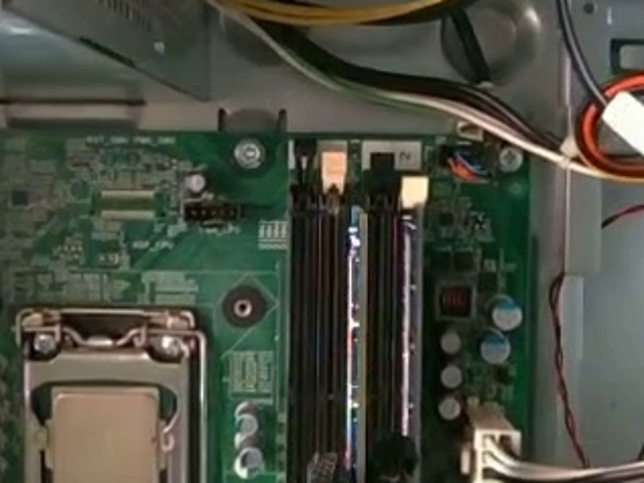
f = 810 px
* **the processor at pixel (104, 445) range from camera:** 226 millimeters
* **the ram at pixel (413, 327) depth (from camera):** 207 millimeters
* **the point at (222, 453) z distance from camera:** 231 millimeters
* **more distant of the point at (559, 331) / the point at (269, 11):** the point at (559, 331)
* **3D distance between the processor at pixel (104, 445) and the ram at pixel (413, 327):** 92 millimeters
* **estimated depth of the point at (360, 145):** 221 millimeters
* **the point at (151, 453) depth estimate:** 226 millimeters
